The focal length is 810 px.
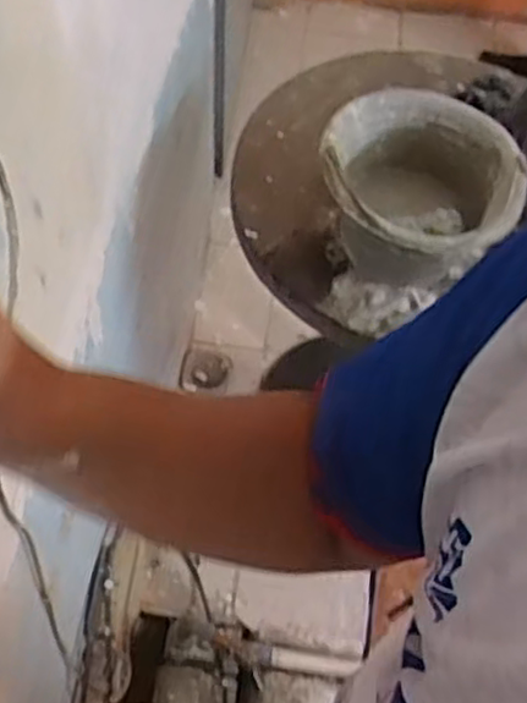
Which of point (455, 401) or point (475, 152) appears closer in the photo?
point (455, 401)

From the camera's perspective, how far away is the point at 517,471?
0.907ft

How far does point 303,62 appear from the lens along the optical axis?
2.745m

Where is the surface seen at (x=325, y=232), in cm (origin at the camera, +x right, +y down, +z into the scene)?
(8.8, -16.8, 113.6)

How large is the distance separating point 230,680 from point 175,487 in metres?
1.290

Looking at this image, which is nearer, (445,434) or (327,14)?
(445,434)

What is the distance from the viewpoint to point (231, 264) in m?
2.042

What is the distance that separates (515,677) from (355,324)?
2.643 feet

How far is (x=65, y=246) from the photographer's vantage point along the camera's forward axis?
797mm

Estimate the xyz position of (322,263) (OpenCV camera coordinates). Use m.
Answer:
(0.082, -0.123, 1.128)

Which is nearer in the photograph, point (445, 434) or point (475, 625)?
point (475, 625)

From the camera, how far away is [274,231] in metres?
1.124

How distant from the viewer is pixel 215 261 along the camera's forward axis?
203.1 centimetres

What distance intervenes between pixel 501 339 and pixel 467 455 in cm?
4.5

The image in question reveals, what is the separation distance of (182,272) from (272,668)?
3.030 feet

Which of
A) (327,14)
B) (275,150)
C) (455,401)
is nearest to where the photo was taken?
(455,401)

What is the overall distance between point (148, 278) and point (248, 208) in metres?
0.827

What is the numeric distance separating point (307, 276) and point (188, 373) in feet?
2.631

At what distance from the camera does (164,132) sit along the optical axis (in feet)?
5.047

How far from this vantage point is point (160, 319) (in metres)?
1.962

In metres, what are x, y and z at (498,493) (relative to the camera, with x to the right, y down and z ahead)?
(0.082, 0.049, 0.284)

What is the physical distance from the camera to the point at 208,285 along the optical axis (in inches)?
78.83

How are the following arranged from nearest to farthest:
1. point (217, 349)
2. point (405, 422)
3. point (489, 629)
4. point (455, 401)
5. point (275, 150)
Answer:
point (489, 629) → point (455, 401) → point (405, 422) → point (275, 150) → point (217, 349)
